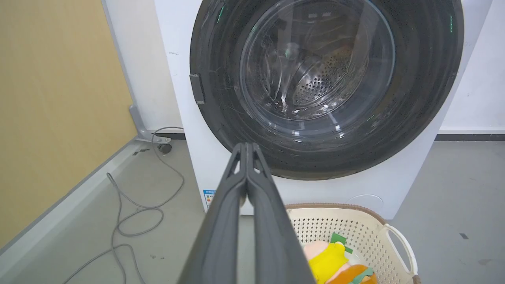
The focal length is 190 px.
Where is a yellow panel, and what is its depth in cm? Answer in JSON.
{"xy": [59, 98], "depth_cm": 66.8}
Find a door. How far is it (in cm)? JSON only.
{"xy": [220, 98], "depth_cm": 41.4}
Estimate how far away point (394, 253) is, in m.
0.408
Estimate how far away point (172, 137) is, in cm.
114.8
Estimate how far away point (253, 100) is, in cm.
45.6
